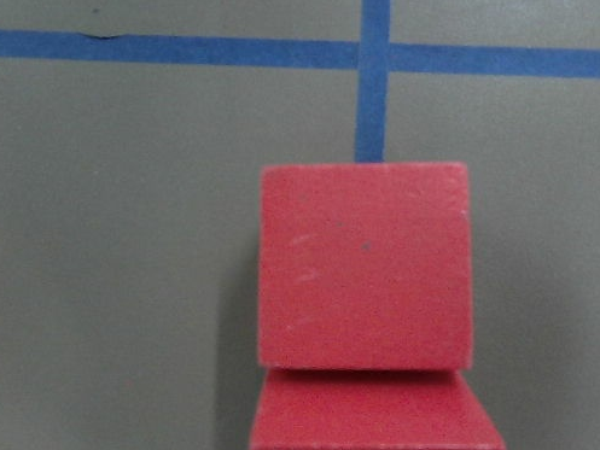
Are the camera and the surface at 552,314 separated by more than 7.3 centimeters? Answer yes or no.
Yes
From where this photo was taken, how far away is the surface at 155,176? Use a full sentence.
The surface at 155,176 appears at a camera distance of 19.3 centimeters.
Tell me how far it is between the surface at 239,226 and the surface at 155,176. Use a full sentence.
Taking depth into account, the surface at 239,226 and the surface at 155,176 are 3.4 centimeters apart.
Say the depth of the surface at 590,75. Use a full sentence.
From the lens, the surface at 590,75 is about 18.5 centimeters away.
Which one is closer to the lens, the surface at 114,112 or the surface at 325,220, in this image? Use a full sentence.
Of the surface at 114,112 and the surface at 325,220, nearest the camera position is the surface at 325,220.
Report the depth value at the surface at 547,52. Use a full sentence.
Along the camera's viewing axis, the surface at 547,52 is 18.7 centimeters out.
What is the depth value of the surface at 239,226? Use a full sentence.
The distance from the camera to the surface at 239,226 comes out to 18.9 centimeters.
